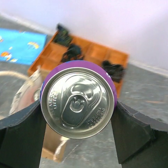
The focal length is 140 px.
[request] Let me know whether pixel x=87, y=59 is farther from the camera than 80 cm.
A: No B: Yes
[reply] A: No
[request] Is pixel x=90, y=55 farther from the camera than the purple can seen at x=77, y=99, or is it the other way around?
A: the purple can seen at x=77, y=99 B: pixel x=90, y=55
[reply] B: pixel x=90, y=55
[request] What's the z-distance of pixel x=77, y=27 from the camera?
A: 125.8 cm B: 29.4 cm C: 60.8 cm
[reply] C: 60.8 cm
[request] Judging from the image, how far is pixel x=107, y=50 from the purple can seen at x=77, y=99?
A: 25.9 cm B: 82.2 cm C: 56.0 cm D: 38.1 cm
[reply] C: 56.0 cm
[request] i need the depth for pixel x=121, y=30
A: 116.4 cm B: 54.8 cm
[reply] B: 54.8 cm
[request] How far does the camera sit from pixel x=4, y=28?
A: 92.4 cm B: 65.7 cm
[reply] B: 65.7 cm
